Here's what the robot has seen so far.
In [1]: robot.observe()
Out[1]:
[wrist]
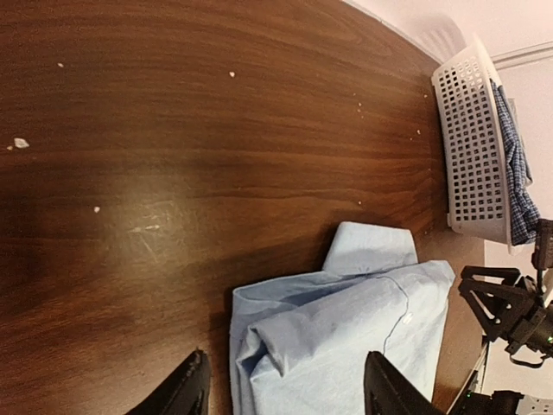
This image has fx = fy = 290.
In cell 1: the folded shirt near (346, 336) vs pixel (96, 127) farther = The folded shirt near (346, 336).
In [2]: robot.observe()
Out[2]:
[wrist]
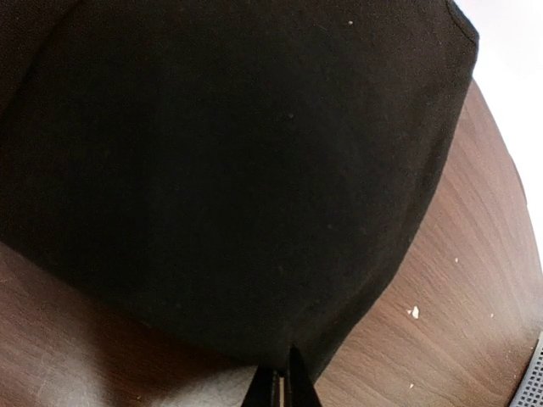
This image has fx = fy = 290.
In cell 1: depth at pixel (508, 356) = 0.573 metres.
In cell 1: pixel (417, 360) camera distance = 0.260 metres.
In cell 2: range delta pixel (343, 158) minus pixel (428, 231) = -0.036 metres.
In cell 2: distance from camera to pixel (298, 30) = 0.085 metres.
